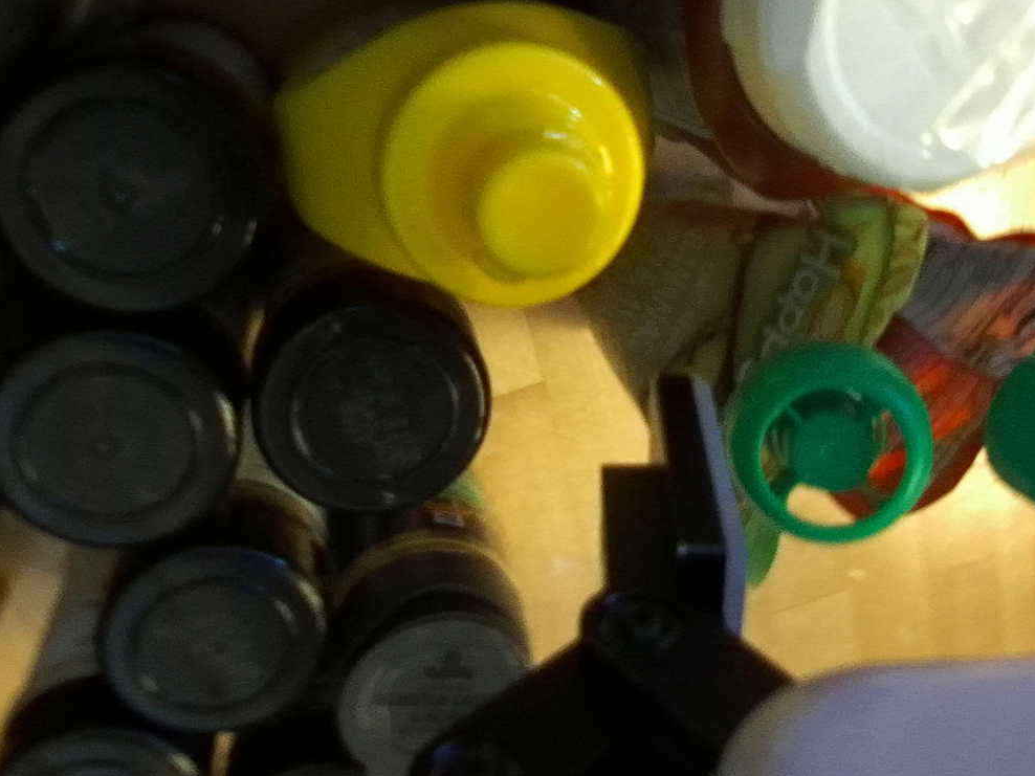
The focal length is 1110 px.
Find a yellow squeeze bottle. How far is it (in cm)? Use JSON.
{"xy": [518, 177], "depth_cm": 14.7}
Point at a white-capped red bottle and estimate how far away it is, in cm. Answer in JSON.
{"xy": [914, 7], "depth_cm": 15.7}
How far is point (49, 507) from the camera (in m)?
0.199
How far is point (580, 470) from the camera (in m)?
0.344
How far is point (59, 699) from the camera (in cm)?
22.5
